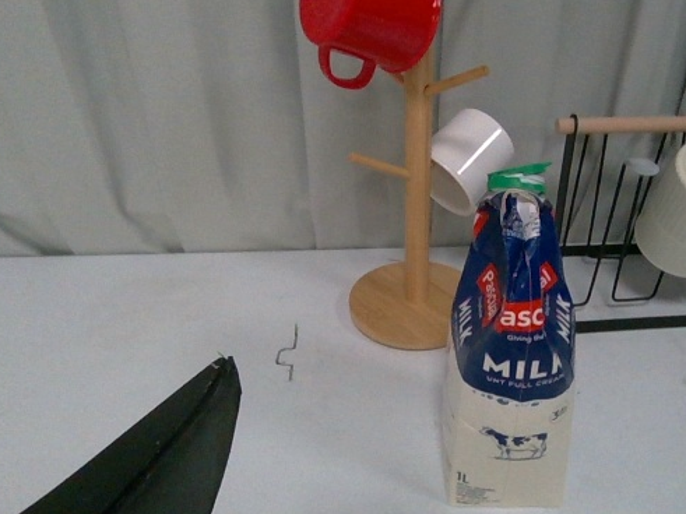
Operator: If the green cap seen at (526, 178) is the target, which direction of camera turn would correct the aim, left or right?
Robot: right
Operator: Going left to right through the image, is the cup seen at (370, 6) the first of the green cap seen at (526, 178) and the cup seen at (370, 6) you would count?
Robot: yes
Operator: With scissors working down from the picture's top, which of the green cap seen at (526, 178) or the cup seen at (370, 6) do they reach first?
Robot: the cup
